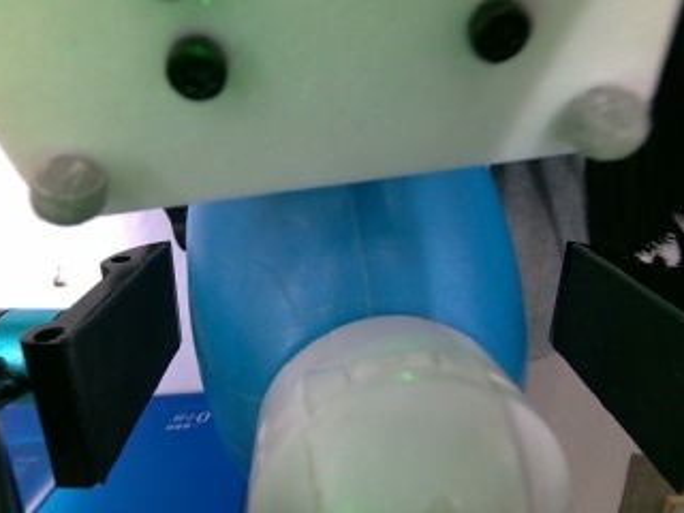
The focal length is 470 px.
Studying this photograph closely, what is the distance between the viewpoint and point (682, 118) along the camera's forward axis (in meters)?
0.320

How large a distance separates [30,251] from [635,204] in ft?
1.385

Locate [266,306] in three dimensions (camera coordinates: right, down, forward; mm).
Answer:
(-14, 9, 86)

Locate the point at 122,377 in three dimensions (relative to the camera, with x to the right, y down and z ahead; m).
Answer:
(-0.039, 0.021, 0.080)

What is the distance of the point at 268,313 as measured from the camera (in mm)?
84

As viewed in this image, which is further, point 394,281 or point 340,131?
point 394,281

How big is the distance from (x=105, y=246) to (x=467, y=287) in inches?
9.72

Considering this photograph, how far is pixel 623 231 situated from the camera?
37.7cm

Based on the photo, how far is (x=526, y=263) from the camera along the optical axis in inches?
16.09

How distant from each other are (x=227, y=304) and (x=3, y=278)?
0.813 ft

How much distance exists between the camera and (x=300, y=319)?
0.076m

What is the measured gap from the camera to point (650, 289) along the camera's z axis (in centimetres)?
8.0

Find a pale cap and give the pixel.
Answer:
[407, 426]

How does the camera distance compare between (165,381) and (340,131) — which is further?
(165,381)

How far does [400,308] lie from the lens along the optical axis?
0.077m

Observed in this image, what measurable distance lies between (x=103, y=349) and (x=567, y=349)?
0.093 metres

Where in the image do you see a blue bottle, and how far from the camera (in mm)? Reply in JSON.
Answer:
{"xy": [353, 278], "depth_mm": 77}

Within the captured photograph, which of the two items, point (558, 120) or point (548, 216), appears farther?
point (548, 216)

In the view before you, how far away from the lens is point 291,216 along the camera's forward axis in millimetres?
78
